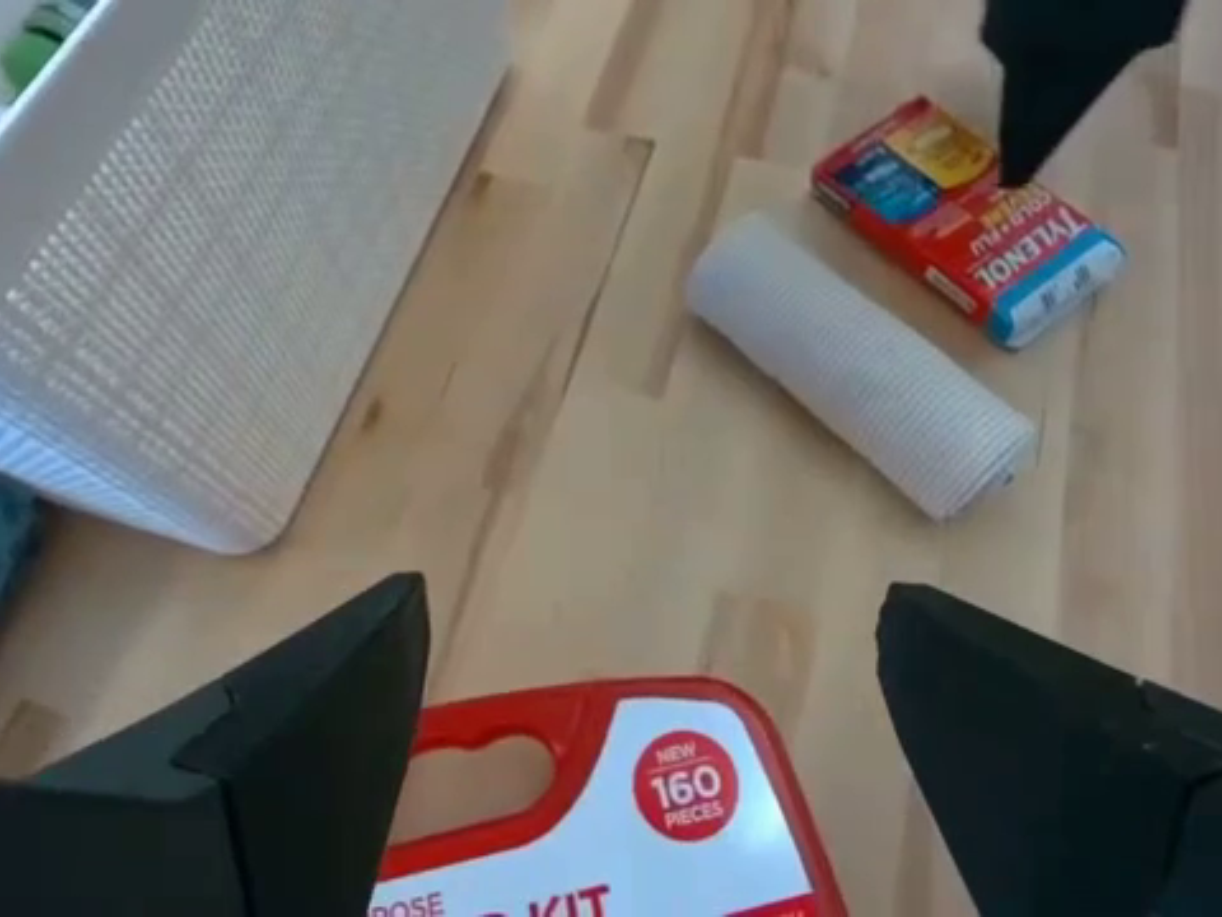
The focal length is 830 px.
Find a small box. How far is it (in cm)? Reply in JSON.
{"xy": [1004, 245], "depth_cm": 38.8}
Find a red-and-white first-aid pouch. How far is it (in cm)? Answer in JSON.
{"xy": [668, 829], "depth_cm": 24.2}
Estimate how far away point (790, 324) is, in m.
0.352
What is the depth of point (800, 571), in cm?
36.3
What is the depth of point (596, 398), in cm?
40.2
